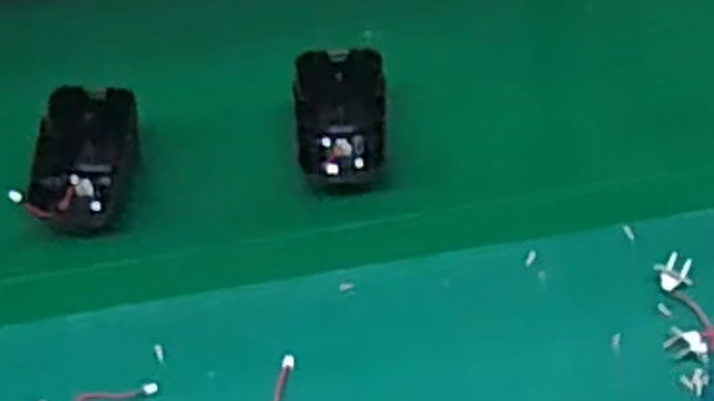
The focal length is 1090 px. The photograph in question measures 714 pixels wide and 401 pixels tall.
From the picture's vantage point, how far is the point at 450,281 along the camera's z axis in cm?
48.8

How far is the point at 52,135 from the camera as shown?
1.719 feet

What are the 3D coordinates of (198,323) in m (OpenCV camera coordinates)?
(-0.069, 0.054, 0.480)

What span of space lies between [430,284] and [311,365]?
0.220ft

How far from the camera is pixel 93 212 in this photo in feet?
1.697

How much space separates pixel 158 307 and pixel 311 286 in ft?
0.227

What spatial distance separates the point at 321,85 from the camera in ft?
1.743

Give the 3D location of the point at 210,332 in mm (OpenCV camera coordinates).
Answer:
(-64, 57, 474)

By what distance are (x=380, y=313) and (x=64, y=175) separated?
171 mm

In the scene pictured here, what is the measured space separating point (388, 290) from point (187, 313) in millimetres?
90

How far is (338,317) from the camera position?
0.474 m

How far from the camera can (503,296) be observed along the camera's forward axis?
0.482 metres

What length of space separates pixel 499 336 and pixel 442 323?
2.6cm

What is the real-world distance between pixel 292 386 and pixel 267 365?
0.049 feet

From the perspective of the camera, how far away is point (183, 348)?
1.541 ft

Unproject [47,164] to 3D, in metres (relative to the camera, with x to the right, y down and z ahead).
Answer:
(-0.147, -0.017, 0.524)

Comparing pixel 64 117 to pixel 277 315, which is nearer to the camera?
pixel 277 315

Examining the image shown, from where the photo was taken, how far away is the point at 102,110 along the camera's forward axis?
20.66 inches

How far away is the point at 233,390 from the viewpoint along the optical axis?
1.475 ft
